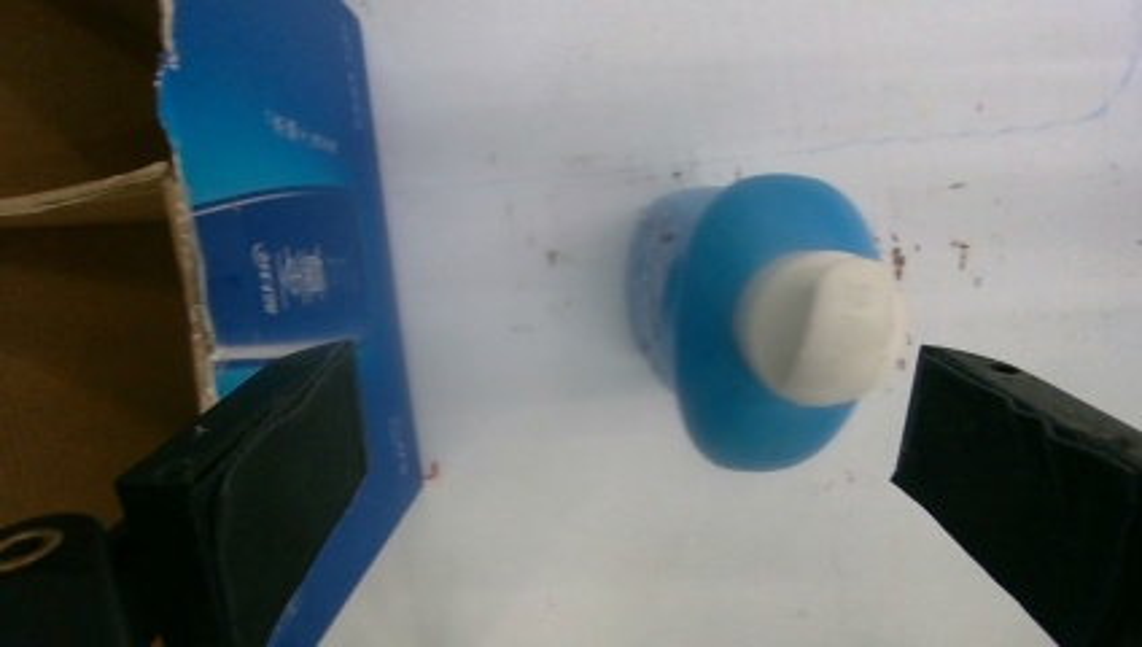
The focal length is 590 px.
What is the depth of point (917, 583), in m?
0.333
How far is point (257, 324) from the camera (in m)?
0.171
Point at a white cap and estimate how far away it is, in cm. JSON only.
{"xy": [820, 322], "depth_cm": 11.1}
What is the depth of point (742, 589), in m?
0.334
